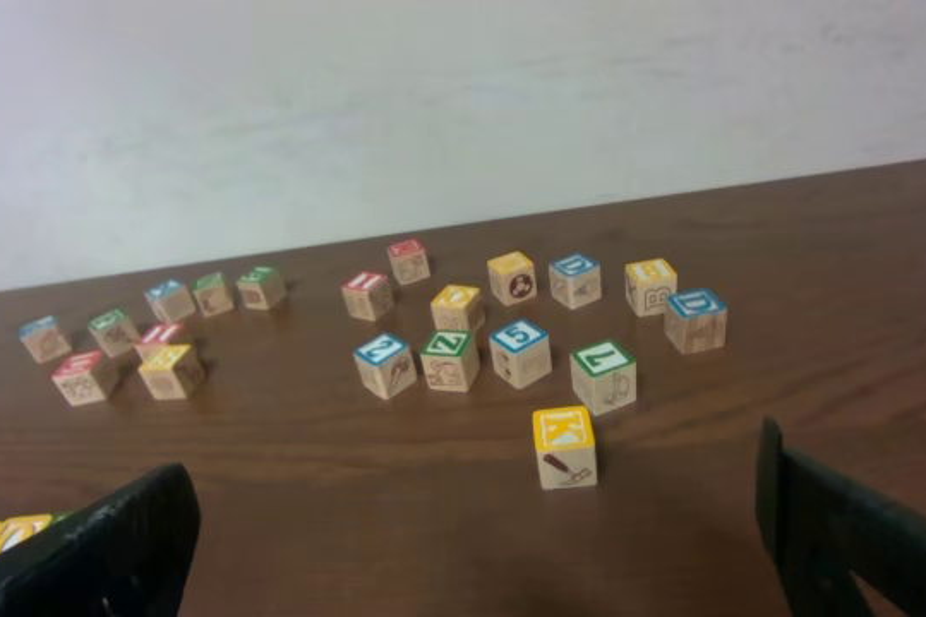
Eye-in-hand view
In a depth map from this camera where larger values mean farther, would the plain yellow-faced cube at <511, 273> have a smaller value than the yellow block at <561, 425>? Answer in JSON.
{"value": "no"}

If a radar at the camera scanned the scene, which of the yellow block at <561, 425> or the plain yellow-faced cube at <511, 273> would give the shorter echo delay? Answer in JSON.
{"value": "the yellow block"}

Trimming the image upward from its lower edge, which of the plain yellow-faced cube at <511, 273> or the yellow block at <561, 425> is the first to be trimmed off? Answer in JSON.
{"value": "the yellow block"}

